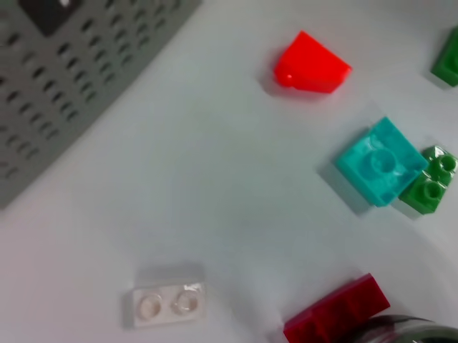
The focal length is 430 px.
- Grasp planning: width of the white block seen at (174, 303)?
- Looks like 0.015 metres.
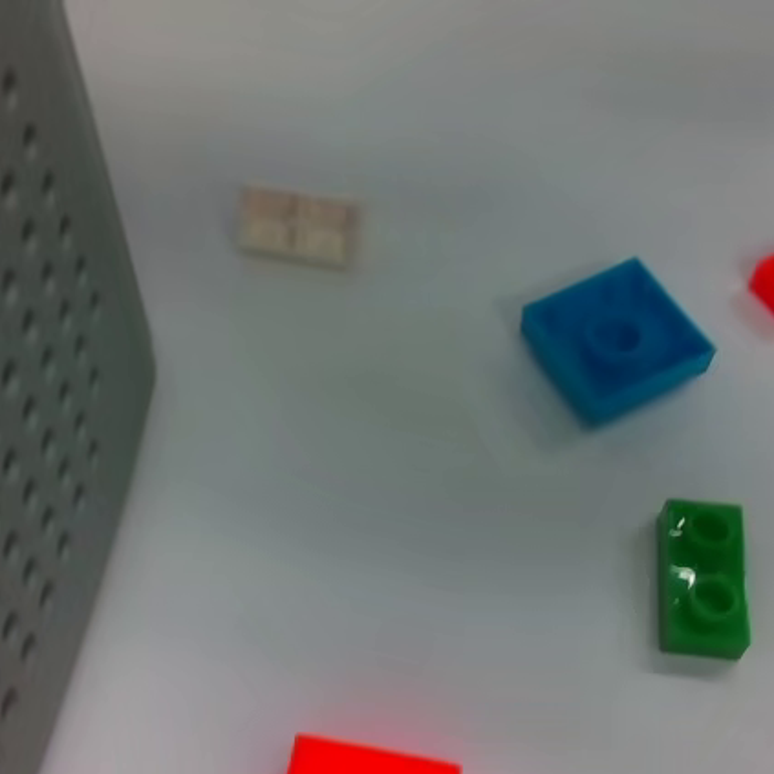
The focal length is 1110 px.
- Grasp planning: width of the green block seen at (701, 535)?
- Looks like 0.016 metres.
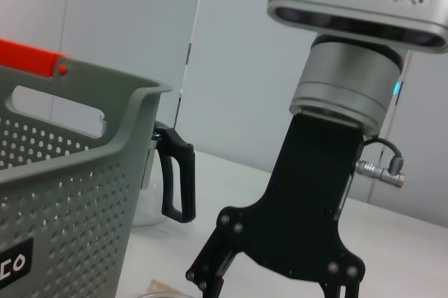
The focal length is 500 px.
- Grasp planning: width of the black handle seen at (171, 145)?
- Looks like 0.040 metres.
